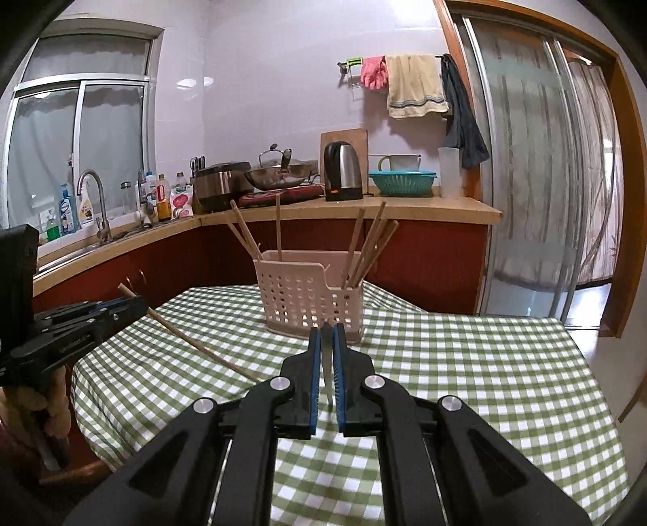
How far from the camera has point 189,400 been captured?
0.29 metres

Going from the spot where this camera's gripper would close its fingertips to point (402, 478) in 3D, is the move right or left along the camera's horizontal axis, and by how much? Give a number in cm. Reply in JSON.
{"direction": "right", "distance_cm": 1.7}

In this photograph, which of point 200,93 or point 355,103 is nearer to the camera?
point 355,103

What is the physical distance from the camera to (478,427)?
0.05 meters

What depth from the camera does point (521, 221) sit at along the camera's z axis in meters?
1.15

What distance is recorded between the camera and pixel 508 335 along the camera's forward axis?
1.197 feet

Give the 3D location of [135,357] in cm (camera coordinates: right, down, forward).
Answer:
(-39.3, 17.4, 37.8)

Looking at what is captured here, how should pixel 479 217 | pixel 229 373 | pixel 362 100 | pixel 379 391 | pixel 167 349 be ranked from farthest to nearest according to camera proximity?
pixel 362 100
pixel 479 217
pixel 167 349
pixel 229 373
pixel 379 391

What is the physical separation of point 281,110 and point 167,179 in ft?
2.58

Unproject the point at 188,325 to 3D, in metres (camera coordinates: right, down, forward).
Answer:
(-0.314, 0.119, 0.499)

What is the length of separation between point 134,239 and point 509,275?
1973 millimetres

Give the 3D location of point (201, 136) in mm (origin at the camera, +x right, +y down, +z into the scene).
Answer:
(-926, -1020, 1487)

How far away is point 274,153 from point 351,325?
83.0 cm

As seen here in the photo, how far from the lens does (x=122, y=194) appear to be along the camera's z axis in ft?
3.57

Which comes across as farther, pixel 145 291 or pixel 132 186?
pixel 132 186

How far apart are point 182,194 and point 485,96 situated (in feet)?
5.73

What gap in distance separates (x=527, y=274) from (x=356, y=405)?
1741 millimetres

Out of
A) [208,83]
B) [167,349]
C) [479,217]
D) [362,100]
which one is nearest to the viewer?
[167,349]

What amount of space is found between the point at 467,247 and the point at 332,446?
63.1 centimetres

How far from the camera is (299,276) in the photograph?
39.3 centimetres

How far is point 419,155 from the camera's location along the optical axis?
41.96 inches

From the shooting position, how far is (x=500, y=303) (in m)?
1.36

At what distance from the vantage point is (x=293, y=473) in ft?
0.65

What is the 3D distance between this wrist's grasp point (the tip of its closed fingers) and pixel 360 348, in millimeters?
293

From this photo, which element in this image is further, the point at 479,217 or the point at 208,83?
the point at 208,83

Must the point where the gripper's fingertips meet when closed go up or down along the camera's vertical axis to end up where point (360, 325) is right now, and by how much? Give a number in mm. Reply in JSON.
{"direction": "down", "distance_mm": 53}

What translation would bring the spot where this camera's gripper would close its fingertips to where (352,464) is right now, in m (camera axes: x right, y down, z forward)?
(0.028, 0.168, 0.076)
